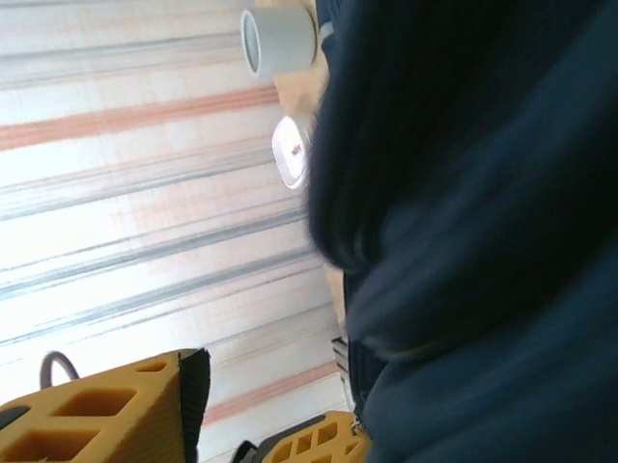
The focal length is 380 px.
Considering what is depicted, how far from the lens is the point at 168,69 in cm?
64.3

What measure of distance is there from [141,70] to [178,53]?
0.228 feet

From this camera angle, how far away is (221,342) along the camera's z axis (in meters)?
0.67

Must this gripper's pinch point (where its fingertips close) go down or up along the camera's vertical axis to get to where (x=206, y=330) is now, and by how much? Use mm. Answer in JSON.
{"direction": "down", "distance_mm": 139}

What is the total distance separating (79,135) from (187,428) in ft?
2.14

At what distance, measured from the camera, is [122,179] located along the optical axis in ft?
2.03

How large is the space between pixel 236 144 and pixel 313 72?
24.4 centimetres

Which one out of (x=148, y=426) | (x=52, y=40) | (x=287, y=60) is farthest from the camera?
(x=52, y=40)

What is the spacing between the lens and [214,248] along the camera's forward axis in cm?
66.3

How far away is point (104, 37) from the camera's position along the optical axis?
0.61m

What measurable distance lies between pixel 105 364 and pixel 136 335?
6.4 centimetres

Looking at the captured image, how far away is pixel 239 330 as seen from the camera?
0.68 metres

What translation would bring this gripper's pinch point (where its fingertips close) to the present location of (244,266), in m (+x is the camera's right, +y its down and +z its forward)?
(-0.119, 0.030, 0.586)

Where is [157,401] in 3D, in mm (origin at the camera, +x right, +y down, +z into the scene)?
(-27, 30, 66)

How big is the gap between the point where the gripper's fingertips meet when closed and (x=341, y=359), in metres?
0.65

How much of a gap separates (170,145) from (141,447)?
2.118ft

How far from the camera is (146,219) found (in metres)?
0.63

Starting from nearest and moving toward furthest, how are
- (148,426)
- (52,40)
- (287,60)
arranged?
1. (148,426)
2. (287,60)
3. (52,40)

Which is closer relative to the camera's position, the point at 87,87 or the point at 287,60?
the point at 287,60

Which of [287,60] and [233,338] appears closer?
[287,60]

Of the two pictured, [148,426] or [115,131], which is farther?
[115,131]

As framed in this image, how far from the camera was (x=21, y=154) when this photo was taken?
0.57 metres

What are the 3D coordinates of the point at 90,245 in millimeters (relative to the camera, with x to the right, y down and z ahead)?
(-354, 24, 602)

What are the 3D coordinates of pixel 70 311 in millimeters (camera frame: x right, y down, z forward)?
(-381, 128, 592)

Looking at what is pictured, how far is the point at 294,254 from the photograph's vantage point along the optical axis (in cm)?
71.0

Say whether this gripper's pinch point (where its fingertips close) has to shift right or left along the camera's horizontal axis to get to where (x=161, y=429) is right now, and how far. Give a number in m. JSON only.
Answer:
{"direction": "left", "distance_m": 0.028}

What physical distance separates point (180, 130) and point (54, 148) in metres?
0.19
